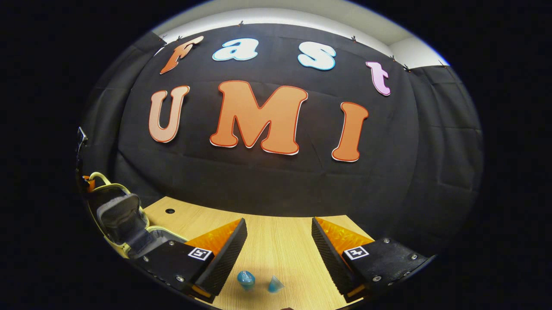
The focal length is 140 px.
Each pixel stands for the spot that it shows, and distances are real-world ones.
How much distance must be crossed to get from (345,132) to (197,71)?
75.3 centimetres

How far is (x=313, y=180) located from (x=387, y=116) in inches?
22.21

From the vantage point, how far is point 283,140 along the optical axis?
20.64 inches

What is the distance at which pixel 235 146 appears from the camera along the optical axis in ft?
1.714

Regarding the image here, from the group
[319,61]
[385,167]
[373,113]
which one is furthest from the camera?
[385,167]

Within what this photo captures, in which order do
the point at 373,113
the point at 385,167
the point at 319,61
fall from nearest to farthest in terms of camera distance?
the point at 319,61
the point at 373,113
the point at 385,167

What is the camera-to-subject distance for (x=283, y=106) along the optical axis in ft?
1.613

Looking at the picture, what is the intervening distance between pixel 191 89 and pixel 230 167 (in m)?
0.444

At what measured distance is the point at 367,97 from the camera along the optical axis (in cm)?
49.6

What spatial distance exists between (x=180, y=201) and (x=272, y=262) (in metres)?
0.580

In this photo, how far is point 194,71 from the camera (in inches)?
16.92

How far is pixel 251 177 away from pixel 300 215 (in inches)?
13.53

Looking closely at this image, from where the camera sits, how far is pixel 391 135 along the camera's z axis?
1.805 ft

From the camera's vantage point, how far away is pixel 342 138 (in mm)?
541

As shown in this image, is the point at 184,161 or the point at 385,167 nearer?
the point at 184,161

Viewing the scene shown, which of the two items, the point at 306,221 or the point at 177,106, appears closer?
the point at 177,106

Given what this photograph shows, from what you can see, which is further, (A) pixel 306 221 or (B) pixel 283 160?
(A) pixel 306 221

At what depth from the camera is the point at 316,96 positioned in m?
0.491

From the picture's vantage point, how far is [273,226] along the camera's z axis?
55.9cm

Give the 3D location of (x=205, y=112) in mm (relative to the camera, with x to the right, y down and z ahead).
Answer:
(-300, -217, 480)

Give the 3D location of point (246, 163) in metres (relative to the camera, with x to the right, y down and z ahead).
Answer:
(-0.127, 0.019, 0.545)

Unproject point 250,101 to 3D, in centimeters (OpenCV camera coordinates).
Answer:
(-10.5, -25.2, 48.0)

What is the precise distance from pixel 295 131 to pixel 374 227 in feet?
3.255
